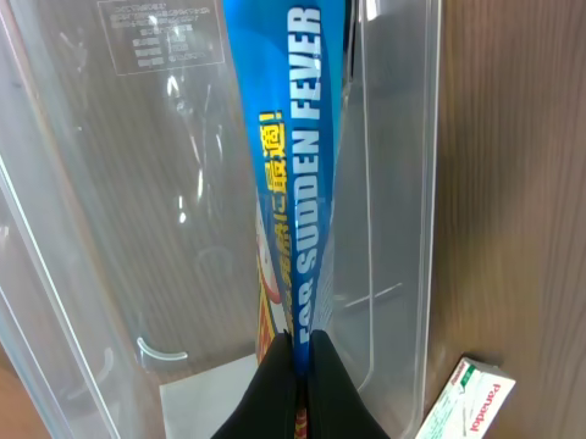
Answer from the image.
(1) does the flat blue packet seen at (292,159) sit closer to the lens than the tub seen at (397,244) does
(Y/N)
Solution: Y.
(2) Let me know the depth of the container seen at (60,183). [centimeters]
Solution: About 17.9 cm.
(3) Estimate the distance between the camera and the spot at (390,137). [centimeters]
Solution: About 24.2 cm.
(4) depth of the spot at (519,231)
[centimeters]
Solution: About 32.4 cm.
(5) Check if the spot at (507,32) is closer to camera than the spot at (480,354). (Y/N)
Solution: Y.
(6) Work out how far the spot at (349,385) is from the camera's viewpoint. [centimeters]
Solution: About 6.7 cm.
